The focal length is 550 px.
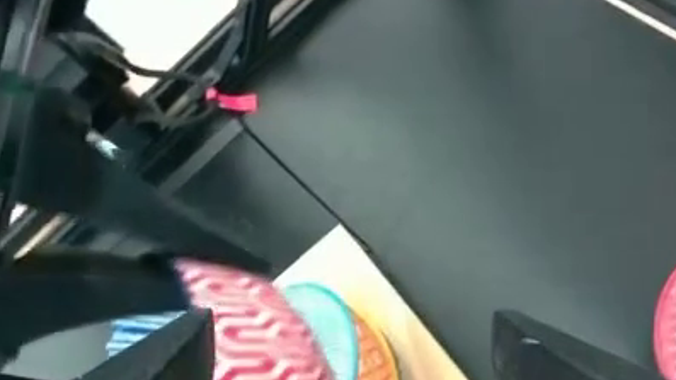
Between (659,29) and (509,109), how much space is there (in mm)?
109

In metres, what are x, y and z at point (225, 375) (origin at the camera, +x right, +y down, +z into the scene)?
(-0.027, 0.045, 0.130)

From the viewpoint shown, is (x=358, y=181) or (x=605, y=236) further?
(x=358, y=181)

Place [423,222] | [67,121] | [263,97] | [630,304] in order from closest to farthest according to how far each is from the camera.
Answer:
1. [67,121]
2. [630,304]
3. [423,222]
4. [263,97]

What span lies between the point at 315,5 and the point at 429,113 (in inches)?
7.03

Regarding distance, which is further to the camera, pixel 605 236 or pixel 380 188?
pixel 380 188

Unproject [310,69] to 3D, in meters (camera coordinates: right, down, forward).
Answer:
(-0.025, -0.108, 0.507)

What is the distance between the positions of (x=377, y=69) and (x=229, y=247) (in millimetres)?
347

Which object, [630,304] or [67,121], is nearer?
[67,121]

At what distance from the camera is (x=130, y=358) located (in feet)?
0.255

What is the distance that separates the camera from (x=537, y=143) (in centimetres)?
39.4

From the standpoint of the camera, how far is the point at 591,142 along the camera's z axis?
381mm

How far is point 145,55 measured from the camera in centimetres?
58.6

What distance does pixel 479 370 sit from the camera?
34.3cm

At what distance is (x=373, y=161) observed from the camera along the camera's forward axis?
43.9 centimetres

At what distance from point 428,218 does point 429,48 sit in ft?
0.495

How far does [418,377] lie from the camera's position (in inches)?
12.37

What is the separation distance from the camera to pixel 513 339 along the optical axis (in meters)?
0.096

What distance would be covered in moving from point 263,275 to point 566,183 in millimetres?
273

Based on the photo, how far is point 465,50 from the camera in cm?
45.2

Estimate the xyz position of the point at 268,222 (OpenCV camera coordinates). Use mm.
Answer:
(-58, 27, 453)

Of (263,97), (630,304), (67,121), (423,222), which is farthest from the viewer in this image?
(263,97)

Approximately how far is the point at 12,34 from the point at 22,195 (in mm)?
44
